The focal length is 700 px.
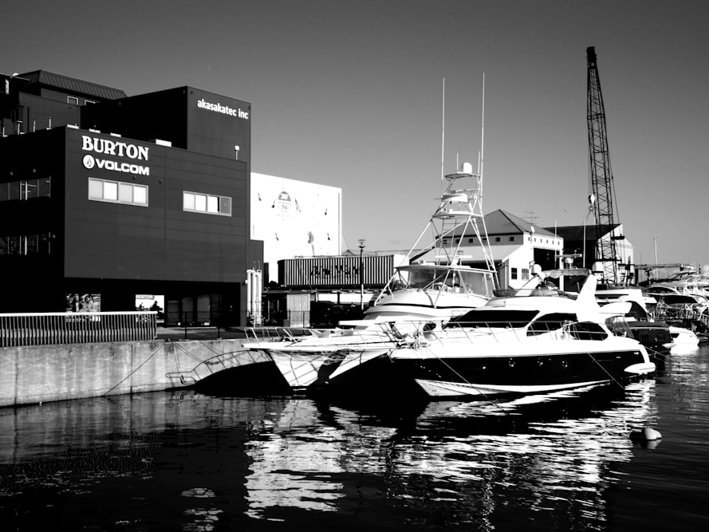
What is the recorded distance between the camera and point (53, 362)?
24.8 metres

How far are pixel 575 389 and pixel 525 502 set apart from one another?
13.9 meters

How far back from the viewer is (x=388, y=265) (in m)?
51.8

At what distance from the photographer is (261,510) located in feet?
41.7

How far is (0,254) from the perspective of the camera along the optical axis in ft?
124

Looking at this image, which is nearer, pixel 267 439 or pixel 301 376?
pixel 267 439

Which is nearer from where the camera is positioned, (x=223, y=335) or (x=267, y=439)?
(x=267, y=439)

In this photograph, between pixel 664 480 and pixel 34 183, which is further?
pixel 34 183

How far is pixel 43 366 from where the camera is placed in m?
24.6

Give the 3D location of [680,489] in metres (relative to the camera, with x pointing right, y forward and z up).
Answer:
(6.52, 13.91, -4.47)

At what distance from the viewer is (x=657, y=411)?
75.3 feet

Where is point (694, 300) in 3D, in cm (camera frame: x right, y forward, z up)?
(3304, 6762, -334)

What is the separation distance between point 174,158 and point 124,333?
1348 centimetres

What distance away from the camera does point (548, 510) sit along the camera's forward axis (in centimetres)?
1259

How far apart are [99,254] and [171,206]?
4924 millimetres

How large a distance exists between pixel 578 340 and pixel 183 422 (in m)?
14.5

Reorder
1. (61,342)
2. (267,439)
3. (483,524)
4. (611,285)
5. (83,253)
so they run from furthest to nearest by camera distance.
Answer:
(611,285), (83,253), (61,342), (267,439), (483,524)

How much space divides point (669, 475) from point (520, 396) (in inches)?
382

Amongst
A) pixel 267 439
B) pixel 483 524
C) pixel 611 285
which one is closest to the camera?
pixel 483 524

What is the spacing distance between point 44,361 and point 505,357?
16.0 m

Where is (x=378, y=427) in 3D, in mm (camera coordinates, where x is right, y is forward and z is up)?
(690, 20164, -4640)

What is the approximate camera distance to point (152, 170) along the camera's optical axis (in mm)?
37357

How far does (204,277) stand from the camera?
3942cm
